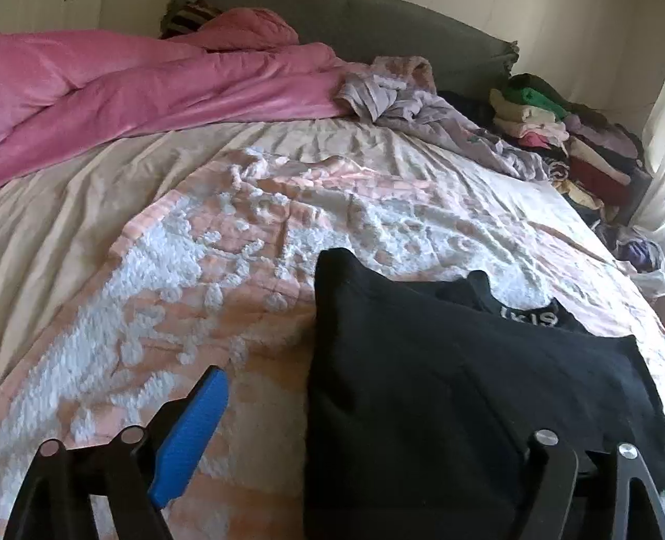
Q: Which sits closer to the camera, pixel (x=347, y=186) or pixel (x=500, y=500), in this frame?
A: Pixel (x=500, y=500)
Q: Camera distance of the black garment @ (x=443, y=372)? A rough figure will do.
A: Approximately 19 cm
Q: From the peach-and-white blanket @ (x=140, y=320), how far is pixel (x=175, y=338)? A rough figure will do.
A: Approximately 3 cm
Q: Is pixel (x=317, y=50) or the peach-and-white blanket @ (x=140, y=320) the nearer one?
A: The peach-and-white blanket @ (x=140, y=320)
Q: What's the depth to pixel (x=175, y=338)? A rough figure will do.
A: Approximately 19 cm
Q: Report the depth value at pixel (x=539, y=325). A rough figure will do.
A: Approximately 28 cm
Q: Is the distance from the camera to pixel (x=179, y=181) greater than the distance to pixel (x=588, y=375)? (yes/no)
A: Yes
